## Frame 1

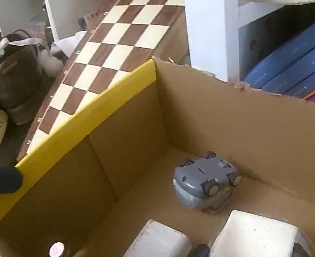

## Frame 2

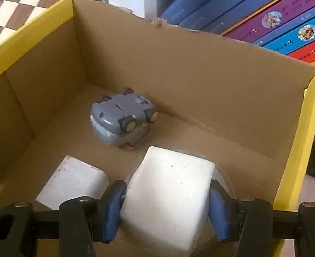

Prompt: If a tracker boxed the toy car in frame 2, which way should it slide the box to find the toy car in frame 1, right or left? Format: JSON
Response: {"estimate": "right"}

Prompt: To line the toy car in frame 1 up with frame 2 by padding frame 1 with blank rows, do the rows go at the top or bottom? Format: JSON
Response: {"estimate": "bottom"}

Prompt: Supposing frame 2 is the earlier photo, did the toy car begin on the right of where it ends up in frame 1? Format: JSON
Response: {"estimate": "no"}

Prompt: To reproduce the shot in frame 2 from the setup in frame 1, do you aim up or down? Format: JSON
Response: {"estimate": "down"}

